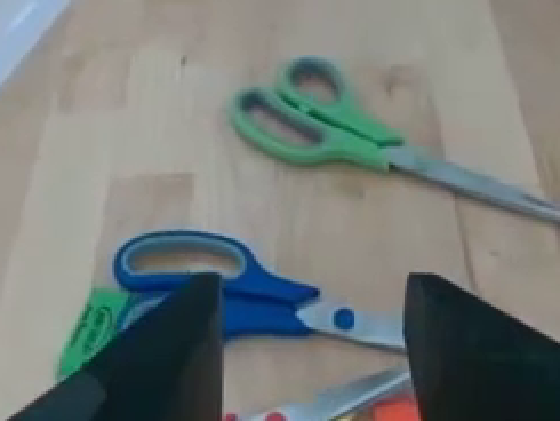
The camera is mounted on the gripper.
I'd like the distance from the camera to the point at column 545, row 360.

about 7.9 cm

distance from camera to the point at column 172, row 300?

about 9.6 cm

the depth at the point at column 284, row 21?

about 48.5 cm

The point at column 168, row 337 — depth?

about 8.4 cm

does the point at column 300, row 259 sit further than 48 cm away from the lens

nope

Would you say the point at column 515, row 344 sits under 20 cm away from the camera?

yep

